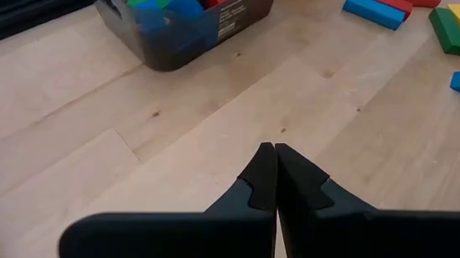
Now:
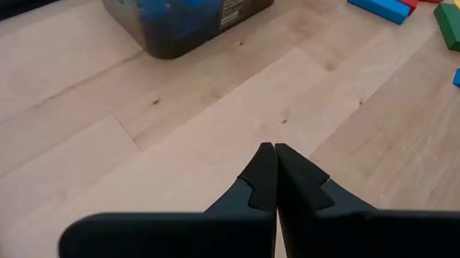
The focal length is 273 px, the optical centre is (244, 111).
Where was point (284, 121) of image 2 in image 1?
[283, 130]
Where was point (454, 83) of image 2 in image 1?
[451, 87]
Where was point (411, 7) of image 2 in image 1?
[406, 12]
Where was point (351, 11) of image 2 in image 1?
[346, 18]
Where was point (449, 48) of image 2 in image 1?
[445, 52]
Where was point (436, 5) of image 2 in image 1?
[430, 10]
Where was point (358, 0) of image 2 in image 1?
[353, 7]
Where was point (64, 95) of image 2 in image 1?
[65, 111]
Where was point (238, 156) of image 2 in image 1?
[238, 166]
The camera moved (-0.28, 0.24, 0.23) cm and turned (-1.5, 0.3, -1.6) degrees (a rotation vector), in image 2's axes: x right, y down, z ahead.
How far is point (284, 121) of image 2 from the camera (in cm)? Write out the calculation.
Match in image 1: (283, 130)
Lens distortion: small
With the camera's turn undone = (283, 130) rotated by (1.5, -0.3, 1.6) degrees = (281, 124)
Parallax in x = 281 - 284 = -3 px, too small to triangulate
Depth by eye: about 25.3 cm
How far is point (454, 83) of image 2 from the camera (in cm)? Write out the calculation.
Match in image 1: (451, 87)
Lens distortion: small
With the camera's turn undone = (451, 87) rotated by (1.5, -0.3, 1.6) degrees = (450, 86)
Parallax in x = 450 - 454 = -4 px, too small to triangulate
Depth by eye: about 30.3 cm
